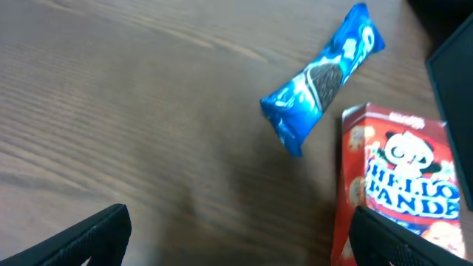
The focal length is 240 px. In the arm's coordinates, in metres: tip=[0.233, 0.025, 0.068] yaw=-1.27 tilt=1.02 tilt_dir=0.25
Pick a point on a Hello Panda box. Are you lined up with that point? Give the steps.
Hello Panda box: at (396, 177)
Where the gripper would land if it went straight down: (225, 245)
Error right in the picture ≈ 0.104 m
Error up in the picture ≈ 0.036 m
Picture right, in the arm's axes = (cos(yaw), sin(yaw)) = (cos(-1.27), sin(-1.27)) = (0.296, -0.955)
Picture up, in the arm's axes = (-sin(yaw), cos(yaw)) = (0.955, 0.296)
Move = error right * picture right + error up * picture up = 0.104 * (0.296, -0.955) + 0.036 * (0.955, 0.296) = (0.065, -0.089) m
Target = tip + move = (0.233, 0.025) + (0.065, -0.089) = (0.298, -0.064) m
Distance to move = sqrt(0.065^2 + (-0.089)^2) = 0.110 m
Lined up (within 0.02 m)? 0.110 >= 0.02, so no
